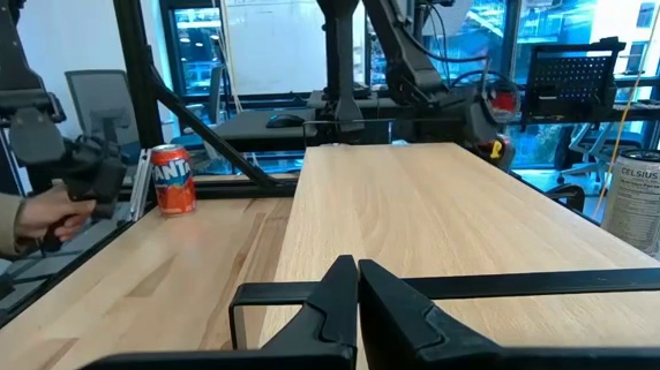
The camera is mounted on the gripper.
* **jaw tip to the can @ (651, 171) distance:** 0.375 m
